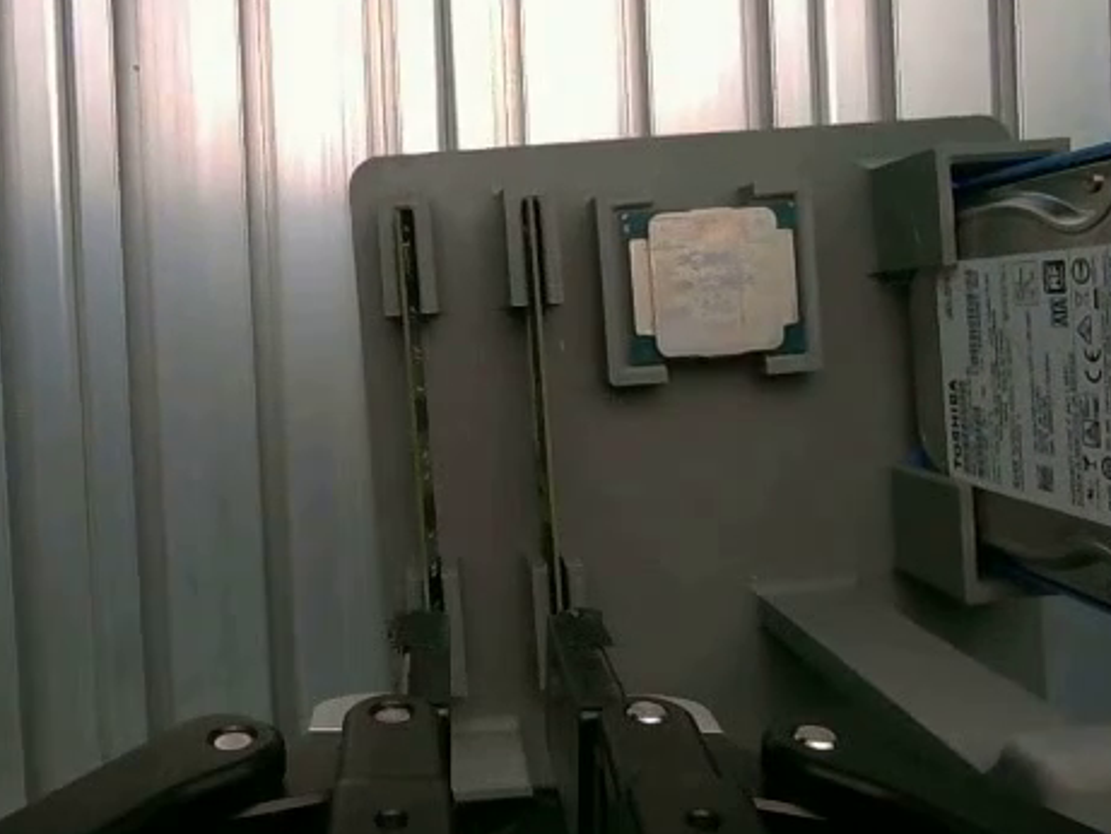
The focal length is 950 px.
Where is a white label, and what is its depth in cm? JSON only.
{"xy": [1035, 324], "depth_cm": 22.8}
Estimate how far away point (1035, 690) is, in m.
0.300
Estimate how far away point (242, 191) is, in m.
0.297
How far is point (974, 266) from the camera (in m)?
0.252
